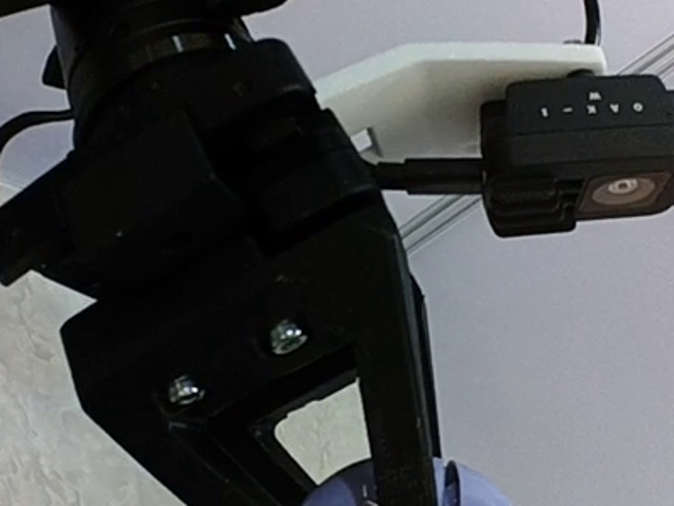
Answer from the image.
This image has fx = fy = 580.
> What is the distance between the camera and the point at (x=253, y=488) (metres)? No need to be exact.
I'd say 0.10 meters.
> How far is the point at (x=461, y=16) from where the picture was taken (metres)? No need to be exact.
The point at (x=461, y=16) sits about 0.58 meters away.
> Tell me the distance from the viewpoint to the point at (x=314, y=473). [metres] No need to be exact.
0.63 meters, roughly.
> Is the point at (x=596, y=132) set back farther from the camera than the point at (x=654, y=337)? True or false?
false
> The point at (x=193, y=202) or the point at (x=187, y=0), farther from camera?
I'd go with the point at (x=187, y=0).
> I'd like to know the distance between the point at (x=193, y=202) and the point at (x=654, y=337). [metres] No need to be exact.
roughly 0.66 meters
